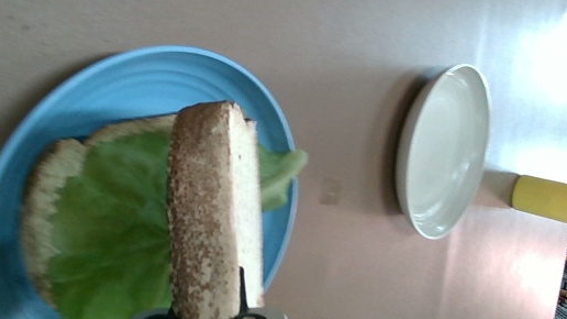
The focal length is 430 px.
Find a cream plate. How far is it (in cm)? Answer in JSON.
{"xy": [444, 151], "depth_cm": 51.0}
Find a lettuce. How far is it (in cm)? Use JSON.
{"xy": [112, 231], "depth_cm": 20.1}
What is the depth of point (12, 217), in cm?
20.2
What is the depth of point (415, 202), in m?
0.482
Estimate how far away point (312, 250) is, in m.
0.379
